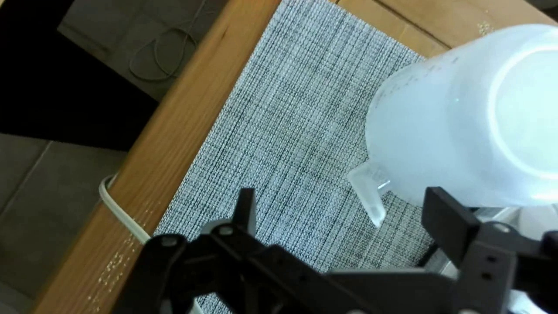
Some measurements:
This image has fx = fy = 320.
Prompt: Which of these is closer to the viewer: the spot at [508, 284] or the spot at [52, 157]?
Response: the spot at [508, 284]

Prompt: Which one is deeper in the image, the spot at [29, 235] or the spot at [352, 42]?
Response: the spot at [29, 235]

Prompt: distance from the spot at [367, 213] to the spot at [52, 157]?
Response: 94.2 cm

Prompt: What's the z-distance of the spot at [183, 109] from the camera?
Response: 27.5 cm

